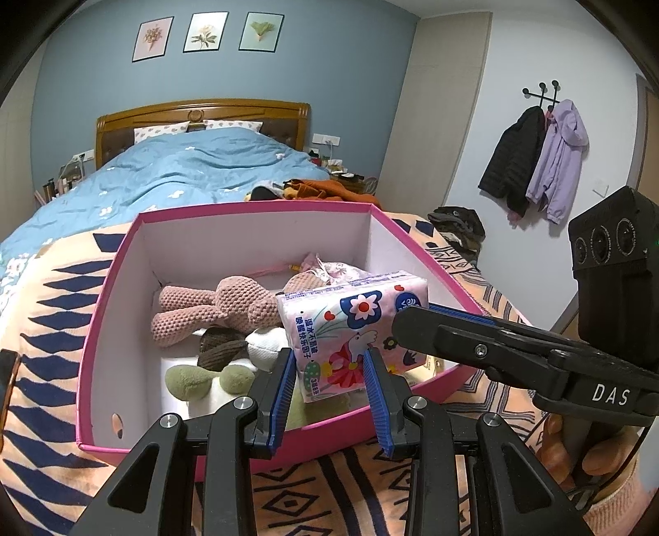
<question>Depth to the spot at pixel 170,181, please. Use m. Leave out the unit.</question>
<answer>0.79</answer>
<question>Depth to the spot at pixel 224,410, please. Use m. Leave out the unit.</question>
<answer>0.07</answer>
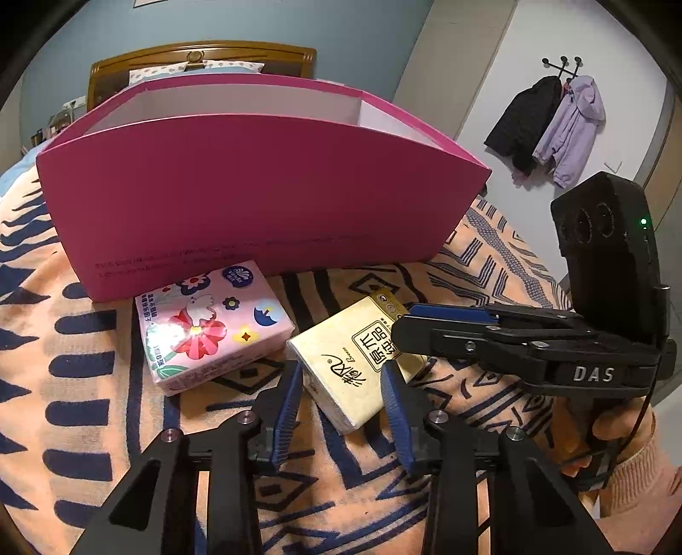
<question>Depth to the spot at pixel 351,499, please. Use m. Leave out the unit.</question>
<answer>0.10</answer>
<question>Depth to the spot at pixel 369,174, please. Use m. Leave out the unit.</question>
<answer>0.13</answer>
